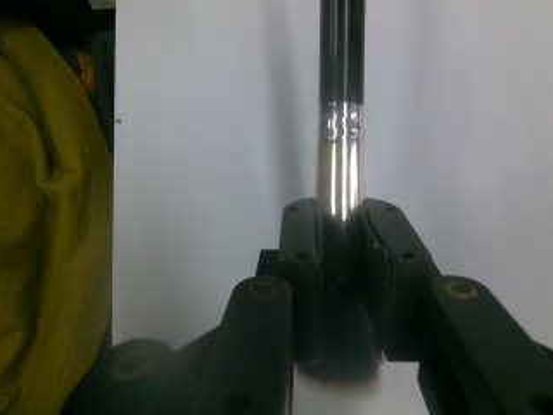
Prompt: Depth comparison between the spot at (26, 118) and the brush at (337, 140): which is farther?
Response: the spot at (26, 118)

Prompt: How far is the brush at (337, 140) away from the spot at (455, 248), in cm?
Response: ~10.0 cm

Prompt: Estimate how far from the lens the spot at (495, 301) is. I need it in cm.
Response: ~6.0 cm

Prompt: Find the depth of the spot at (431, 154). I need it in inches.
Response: ~6.4 in

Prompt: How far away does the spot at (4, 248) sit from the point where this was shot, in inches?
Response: ~8.9 in

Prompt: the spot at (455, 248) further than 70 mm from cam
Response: yes

